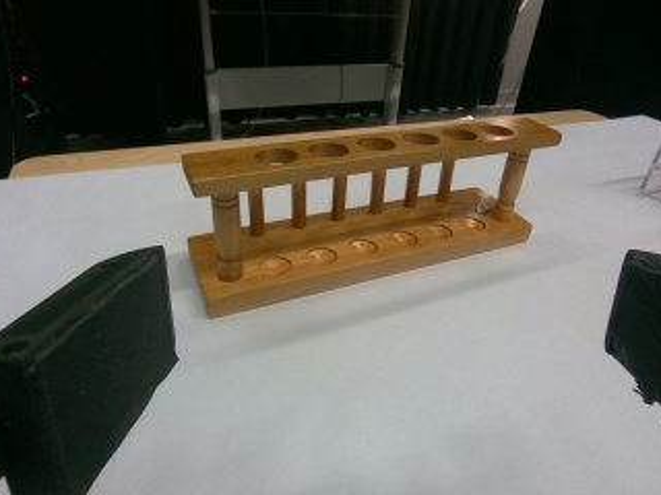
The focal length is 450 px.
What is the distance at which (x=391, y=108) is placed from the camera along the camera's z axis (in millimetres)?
1885

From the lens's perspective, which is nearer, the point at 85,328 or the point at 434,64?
the point at 85,328

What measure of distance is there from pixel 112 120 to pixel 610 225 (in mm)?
1758

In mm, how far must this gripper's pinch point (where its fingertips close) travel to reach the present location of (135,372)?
61

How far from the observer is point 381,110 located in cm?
240.6

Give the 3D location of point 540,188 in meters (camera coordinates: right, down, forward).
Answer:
(0.200, -0.056, 0.420)

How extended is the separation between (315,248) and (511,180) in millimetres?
148

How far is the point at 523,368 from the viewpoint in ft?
0.77

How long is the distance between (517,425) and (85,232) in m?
0.30

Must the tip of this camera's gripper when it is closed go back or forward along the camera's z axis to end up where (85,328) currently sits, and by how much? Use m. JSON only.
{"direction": "back", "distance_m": 0.047}

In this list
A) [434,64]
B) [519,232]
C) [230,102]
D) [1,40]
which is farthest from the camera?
[434,64]

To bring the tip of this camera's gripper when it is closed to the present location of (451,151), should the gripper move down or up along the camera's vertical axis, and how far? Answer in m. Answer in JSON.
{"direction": "up", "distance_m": 0.065}

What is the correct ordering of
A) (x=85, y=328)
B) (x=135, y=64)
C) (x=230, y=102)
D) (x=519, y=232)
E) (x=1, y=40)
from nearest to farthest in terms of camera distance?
(x=85, y=328)
(x=519, y=232)
(x=1, y=40)
(x=135, y=64)
(x=230, y=102)

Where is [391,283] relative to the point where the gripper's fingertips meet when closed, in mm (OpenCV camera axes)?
(26, 16, 176)

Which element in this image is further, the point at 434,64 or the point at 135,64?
the point at 434,64

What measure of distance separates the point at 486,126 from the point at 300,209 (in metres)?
0.14

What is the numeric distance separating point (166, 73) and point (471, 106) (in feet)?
5.45

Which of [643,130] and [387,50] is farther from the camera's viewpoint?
[387,50]

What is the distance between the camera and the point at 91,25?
1529mm

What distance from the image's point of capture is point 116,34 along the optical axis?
1488mm

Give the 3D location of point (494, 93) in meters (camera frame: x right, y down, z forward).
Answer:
(0.974, -0.912, 2.619)

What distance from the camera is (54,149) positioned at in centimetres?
167.5

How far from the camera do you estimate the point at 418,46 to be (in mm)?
2271

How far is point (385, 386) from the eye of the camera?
0.22m

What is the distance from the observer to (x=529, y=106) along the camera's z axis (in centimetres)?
154.2

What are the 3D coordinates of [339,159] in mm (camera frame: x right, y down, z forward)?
(5, -47, 239)

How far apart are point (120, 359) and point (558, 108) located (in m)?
1.69
